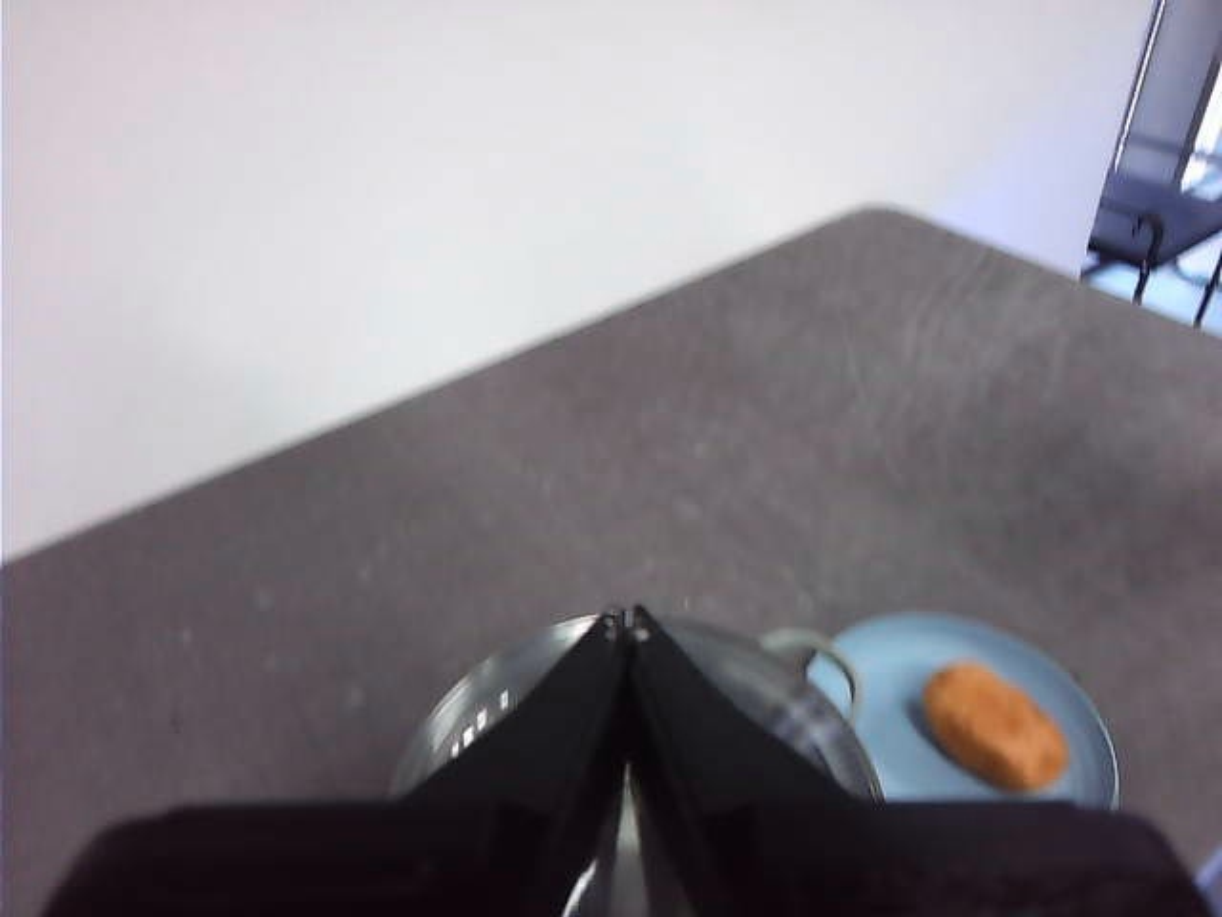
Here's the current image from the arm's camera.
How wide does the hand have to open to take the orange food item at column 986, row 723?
The orange food item at column 986, row 723: about 2.4 in.
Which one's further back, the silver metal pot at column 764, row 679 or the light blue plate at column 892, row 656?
The light blue plate, by depth.
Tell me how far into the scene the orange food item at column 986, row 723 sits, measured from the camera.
Approximately 21.6 in.
